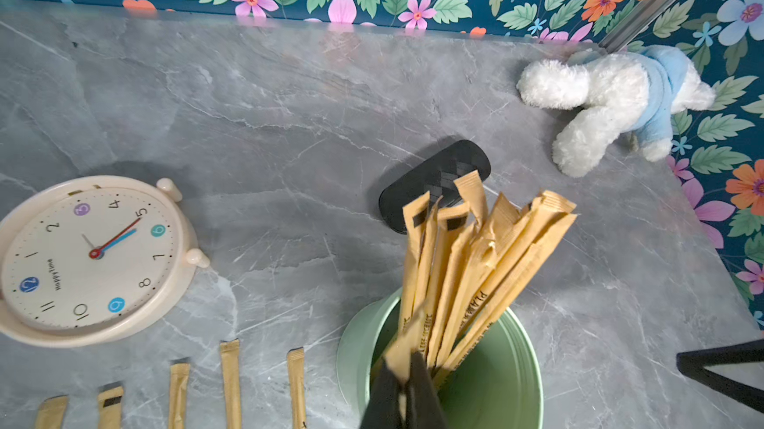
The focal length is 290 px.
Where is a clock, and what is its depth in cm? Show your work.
Location: (101, 255)
Opposite edges: (104, 175), (104, 341)
Size in pixels = 341 - 175 = 166 px
Real size ~ 12.6 cm
Distance from the camera = focal length * real size / size in pixels = 290 * 12.6 / 166 = 22.0 cm
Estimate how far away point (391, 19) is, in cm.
47.3
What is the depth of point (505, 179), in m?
0.419
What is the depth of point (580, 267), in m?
0.403
